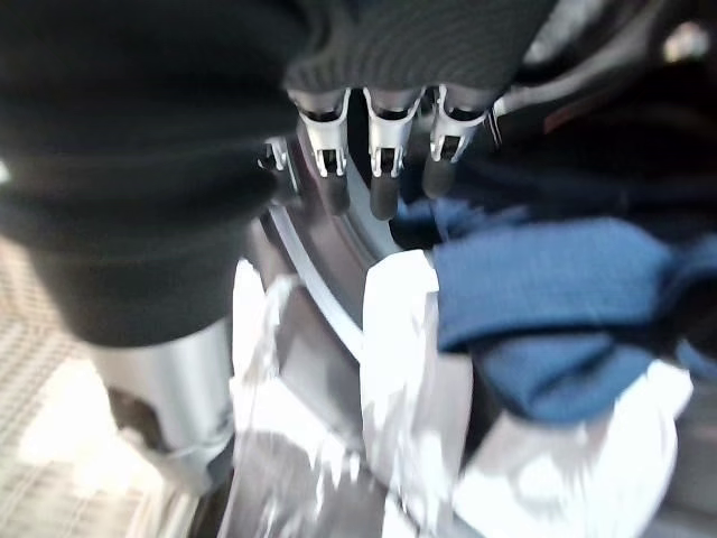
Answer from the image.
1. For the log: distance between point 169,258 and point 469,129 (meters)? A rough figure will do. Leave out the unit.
0.11
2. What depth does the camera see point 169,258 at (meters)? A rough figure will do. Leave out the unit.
0.06
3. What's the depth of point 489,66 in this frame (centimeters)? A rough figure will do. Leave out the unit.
7
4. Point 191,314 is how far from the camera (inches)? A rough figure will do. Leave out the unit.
3
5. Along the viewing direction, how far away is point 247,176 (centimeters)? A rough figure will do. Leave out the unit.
6
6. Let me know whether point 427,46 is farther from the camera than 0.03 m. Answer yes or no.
Yes.
